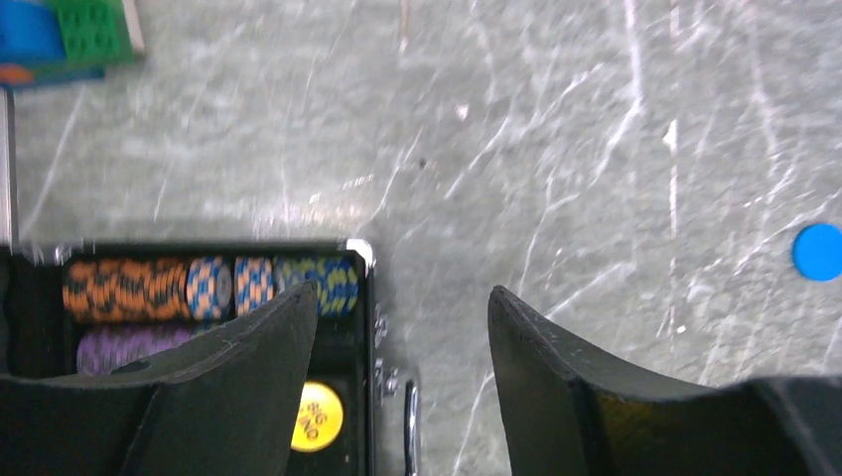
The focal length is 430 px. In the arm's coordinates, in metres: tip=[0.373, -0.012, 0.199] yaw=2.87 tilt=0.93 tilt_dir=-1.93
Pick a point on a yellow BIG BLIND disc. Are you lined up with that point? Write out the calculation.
Yellow BIG BLIND disc: pixel (320, 409)
Spot straight below the gripper: (385, 271)
Offset right in the image ≈ -0.047 m
Offset up in the image ≈ -0.102 m
Image right, in the arm's axes = (cos(yaw), sin(yaw)) = (cos(2.87), sin(2.87)) = (-0.963, 0.268)
Image up, in the arm's axes = (-sin(yaw), cos(yaw)) = (-0.268, -0.963)
Move = offset right × image right + offset up × image up = -0.047 × (-0.963, 0.268) + (-0.102) × (-0.268, -0.963) = (0.073, 0.086) m
Target = tip + move = (0.373, -0.012) + (0.073, 0.086) = (0.446, 0.074) m
Distance to move = √(0.073² + 0.086²) = 0.113 m
Lined up (within 0.02 m)? 0.113 ≥ 0.02, so no
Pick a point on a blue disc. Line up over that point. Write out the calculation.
Blue disc: pixel (816, 247)
Spot straight below the gripper: (385, 271)
Offset right in the image ≈ 0.371 m
Offset up in the image ≈ 0.022 m
Image right, in the arm's axes = (cos(yaw), sin(yaw)) = (cos(2.87), sin(2.87)) = (-0.963, 0.268)
Image up, in the arm's axes = (-sin(yaw), cos(yaw)) = (-0.268, -0.963)
Move = offset right × image right + offset up × image up = 0.371 × (-0.963, 0.268) + 0.022 × (-0.268, -0.963) = (-0.363, 0.078) m
Target = tip + move = (0.373, -0.012) + (-0.363, 0.078) = (0.010, 0.066) m
Distance to move = √((-0.363)² + 0.078²) = 0.371 m
Lined up before the move (within 0.02 m)? 0.371 ≥ 0.02, so no
